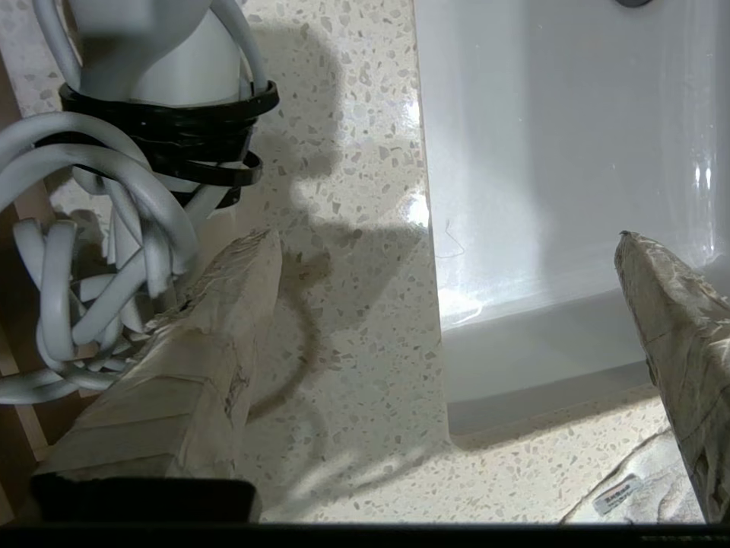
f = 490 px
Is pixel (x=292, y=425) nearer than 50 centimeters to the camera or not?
yes
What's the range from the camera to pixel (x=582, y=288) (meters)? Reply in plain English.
Looking through the camera, pixel (x=582, y=288) is about 0.455 meters away.
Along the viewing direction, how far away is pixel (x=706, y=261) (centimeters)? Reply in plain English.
The distance between the lens and pixel (x=706, y=261) is 47.5 centimeters.
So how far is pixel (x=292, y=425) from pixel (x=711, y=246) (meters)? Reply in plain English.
The distance from pixel (x=292, y=425) to pixel (x=711, y=246) is 0.465 meters.
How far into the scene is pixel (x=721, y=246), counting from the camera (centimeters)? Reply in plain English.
In camera coordinates, pixel (x=721, y=246) has a depth of 46.8 centimeters.
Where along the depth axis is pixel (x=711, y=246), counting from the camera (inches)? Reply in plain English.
Pixel (x=711, y=246) sits 18.7 inches from the camera.
